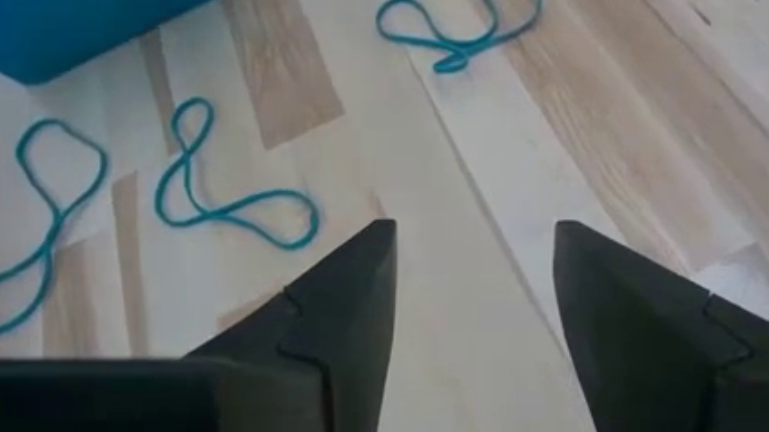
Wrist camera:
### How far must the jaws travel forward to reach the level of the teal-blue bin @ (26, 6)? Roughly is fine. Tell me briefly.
Around 238 millimetres forward.

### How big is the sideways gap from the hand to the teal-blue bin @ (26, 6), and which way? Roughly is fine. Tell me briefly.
Just about 234 millimetres to the left.

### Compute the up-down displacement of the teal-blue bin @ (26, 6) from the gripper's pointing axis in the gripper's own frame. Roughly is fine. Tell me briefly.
Looks like 10 millimetres up.

